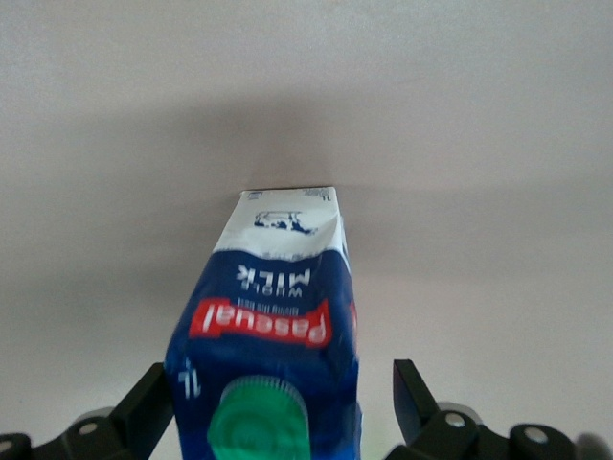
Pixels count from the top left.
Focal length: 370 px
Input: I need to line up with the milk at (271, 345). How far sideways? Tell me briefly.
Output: From here, 0.3 centimetres to the left.
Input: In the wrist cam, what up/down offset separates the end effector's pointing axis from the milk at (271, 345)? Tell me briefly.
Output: A correction of 2.2 centimetres up.
